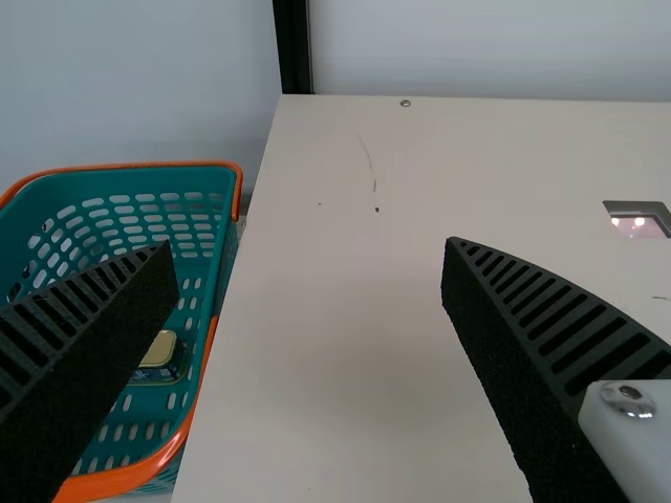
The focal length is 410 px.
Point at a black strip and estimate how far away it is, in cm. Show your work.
Location: (291, 16)
Edge pixels: (278, 47), (310, 46)
Apparent size = √((310 - 278)² + (47 - 46)²) = 32 px
Physical size ≈ 4.0 cm
Depth = focal length × physical size / apparent size = 410 × 4.0 / 32 = 51.2 cm
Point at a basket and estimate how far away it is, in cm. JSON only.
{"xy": [76, 217], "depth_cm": 54.0}
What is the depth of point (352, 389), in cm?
29.4
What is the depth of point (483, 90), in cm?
58.9
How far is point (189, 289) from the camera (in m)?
0.610
